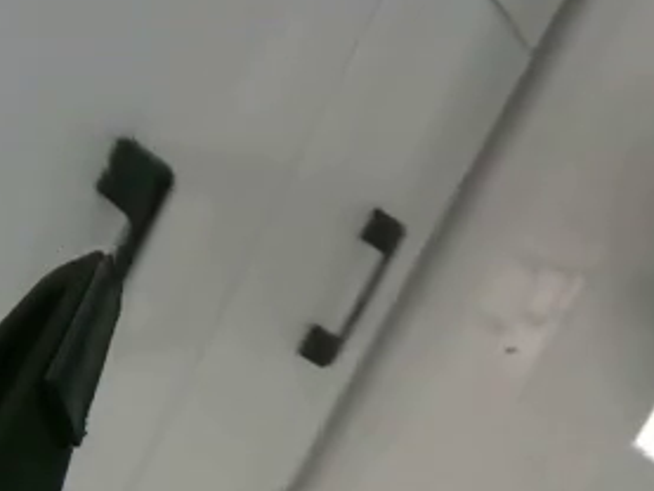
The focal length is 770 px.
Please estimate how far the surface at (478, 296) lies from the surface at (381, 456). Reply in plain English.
Straight-line distance, the surface at (478, 296) to the surface at (381, 456): 15.6 cm.
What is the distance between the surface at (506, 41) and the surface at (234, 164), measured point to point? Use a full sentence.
Measured in 3D, the distance from the surface at (506, 41) to the surface at (234, 164) is 19.3 cm.
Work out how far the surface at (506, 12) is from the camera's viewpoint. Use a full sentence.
The surface at (506, 12) lies at roughly 40.6 cm from the camera.
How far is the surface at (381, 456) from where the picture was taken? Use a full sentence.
The estimated depth of the surface at (381, 456) from the camera is 63.0 cm.
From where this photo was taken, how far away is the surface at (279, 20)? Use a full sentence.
The image puts the surface at (279, 20) at a depth of 28.2 cm.
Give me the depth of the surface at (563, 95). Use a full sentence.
The surface at (563, 95) appears at a camera distance of 52.5 cm.
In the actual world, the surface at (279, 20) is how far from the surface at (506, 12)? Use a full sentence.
The actual distance between the surface at (279, 20) and the surface at (506, 12) is close to 16.9 cm.
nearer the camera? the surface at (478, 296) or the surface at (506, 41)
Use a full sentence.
Between the surface at (478, 296) and the surface at (506, 41), the one more in the foreground is the surface at (506, 41).
